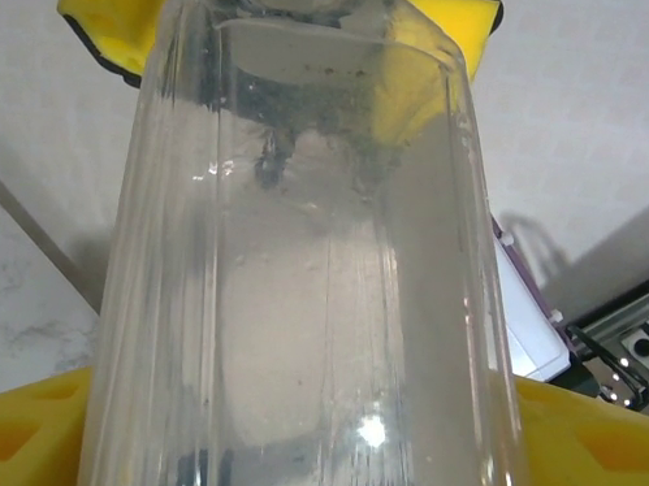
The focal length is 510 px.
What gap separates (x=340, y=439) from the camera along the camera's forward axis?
0.211 feet

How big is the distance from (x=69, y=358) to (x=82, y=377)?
570mm

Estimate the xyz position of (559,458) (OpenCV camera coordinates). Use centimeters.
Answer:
(3.1, 2.8, 6.9)

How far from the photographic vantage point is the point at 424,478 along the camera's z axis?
64 mm

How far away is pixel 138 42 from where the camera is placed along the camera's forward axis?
16.2 cm

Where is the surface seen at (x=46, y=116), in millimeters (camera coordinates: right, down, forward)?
(-378, -172, 660)

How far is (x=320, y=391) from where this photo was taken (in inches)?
2.59

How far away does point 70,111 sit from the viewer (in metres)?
0.658

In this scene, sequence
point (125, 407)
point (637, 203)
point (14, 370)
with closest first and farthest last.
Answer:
point (125, 407) → point (14, 370) → point (637, 203)

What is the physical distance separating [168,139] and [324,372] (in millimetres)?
40

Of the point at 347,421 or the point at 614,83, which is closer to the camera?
the point at 347,421

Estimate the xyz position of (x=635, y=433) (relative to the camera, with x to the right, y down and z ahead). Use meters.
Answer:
(0.043, 0.026, 0.073)

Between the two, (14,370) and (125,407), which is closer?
(125,407)

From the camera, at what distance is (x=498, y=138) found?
0.794 metres

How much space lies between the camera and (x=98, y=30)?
0.156m

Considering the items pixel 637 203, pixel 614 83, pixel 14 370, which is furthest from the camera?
pixel 637 203

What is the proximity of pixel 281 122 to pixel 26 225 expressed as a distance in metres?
0.728

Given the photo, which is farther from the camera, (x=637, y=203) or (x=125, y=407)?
(x=637, y=203)

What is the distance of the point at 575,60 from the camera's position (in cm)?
74.9

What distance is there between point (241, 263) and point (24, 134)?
2.417ft

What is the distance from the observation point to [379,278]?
7.3 centimetres

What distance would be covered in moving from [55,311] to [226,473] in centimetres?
63.0
